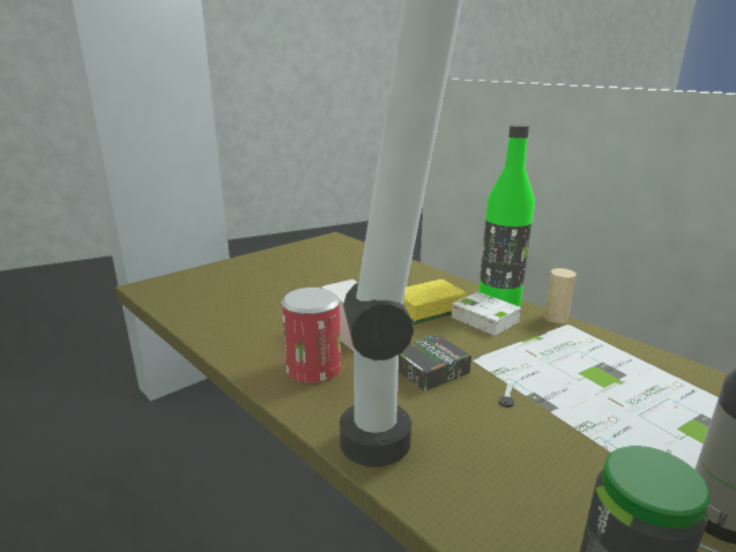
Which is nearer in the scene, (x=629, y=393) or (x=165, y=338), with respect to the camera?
(x=629, y=393)

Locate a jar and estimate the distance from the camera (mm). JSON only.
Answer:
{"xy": [639, 535], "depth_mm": 329}

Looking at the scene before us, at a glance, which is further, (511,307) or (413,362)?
(511,307)

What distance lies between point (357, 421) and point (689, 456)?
366 mm

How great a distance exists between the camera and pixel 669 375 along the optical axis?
0.707 meters

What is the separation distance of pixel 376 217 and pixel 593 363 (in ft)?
1.472

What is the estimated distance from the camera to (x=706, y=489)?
13.19 inches

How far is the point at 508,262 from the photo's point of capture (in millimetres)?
866

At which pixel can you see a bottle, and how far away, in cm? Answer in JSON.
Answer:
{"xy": [508, 226], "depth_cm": 84.4}

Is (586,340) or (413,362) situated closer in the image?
(413,362)

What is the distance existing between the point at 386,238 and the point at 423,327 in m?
0.396

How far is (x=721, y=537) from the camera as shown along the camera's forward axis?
0.456m

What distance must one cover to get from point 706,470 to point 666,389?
239 millimetres

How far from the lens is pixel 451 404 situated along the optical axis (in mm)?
649

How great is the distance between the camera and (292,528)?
1.320 m

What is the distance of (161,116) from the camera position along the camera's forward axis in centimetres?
158.7

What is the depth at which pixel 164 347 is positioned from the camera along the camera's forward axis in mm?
1798

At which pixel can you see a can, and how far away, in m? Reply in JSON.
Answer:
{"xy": [312, 335], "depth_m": 0.659}

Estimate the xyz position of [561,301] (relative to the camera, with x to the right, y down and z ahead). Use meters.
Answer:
(0.312, 0.042, 0.839)

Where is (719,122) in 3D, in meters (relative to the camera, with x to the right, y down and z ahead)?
(0.629, -0.276, 0.930)
